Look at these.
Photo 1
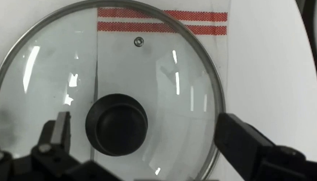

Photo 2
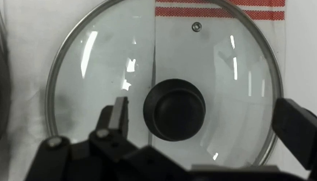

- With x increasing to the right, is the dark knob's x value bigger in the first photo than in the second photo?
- No
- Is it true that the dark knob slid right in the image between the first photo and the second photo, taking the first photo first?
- Yes
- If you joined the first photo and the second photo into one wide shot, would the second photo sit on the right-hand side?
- No
